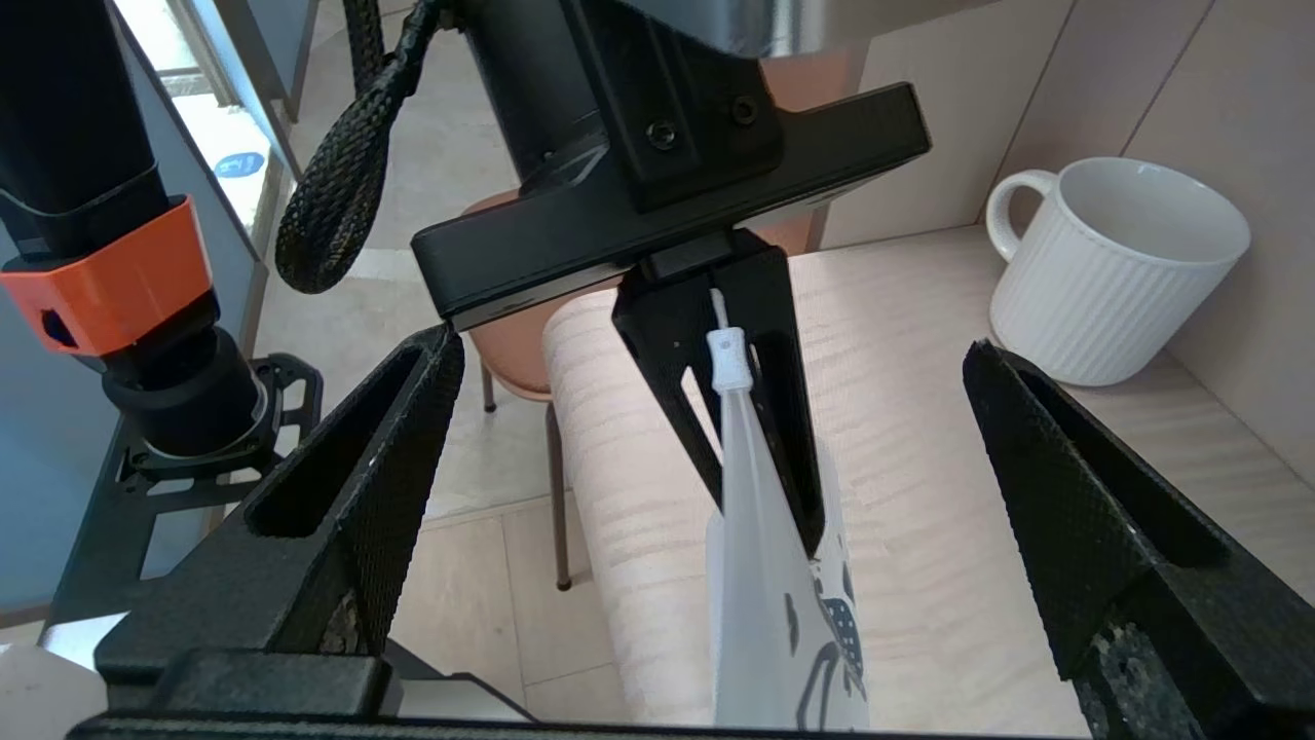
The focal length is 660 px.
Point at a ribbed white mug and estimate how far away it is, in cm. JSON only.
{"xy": [1110, 268], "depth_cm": 31.4}
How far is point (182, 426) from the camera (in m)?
0.467
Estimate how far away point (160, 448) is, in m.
0.480
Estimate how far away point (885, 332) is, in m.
0.403
